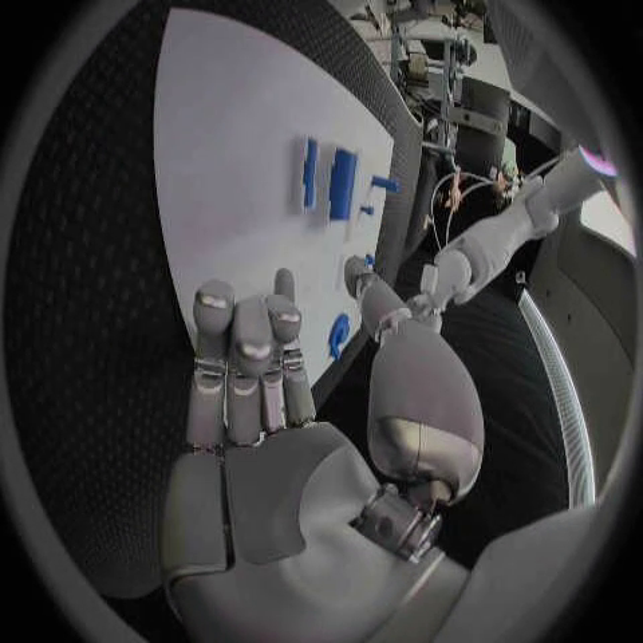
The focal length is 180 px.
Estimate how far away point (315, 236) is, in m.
0.202
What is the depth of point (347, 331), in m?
0.351
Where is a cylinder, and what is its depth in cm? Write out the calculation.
Position in the image: (343, 182)
Edges: (338, 220), (345, 150)
Size in pixels = √((345 − 338)² + (220 − 150)²) = 70 px
Actual size ≈ 6.0 cm
Depth = focal length × actual size / size in pixels = 180 × 6.0 / 70 = 15.4 cm
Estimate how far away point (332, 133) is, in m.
0.159
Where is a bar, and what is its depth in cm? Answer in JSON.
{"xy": [310, 176], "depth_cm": 14.3}
